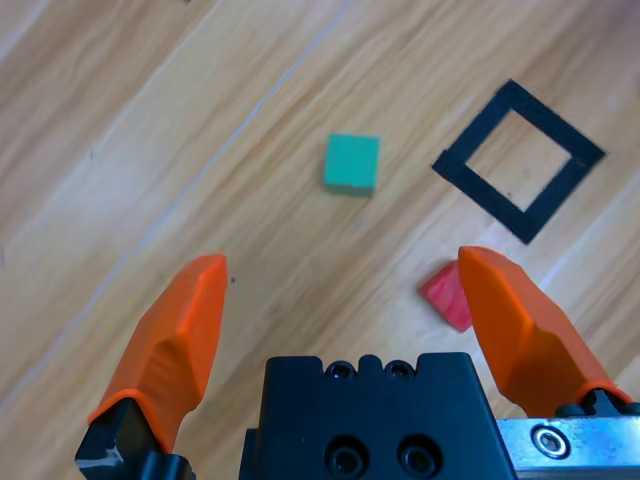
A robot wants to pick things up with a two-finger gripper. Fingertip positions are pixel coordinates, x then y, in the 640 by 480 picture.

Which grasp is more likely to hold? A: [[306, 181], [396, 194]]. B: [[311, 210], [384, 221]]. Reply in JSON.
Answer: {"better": "A", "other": "misses"}

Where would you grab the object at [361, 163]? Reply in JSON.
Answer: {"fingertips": [[316, 167], [389, 173]]}

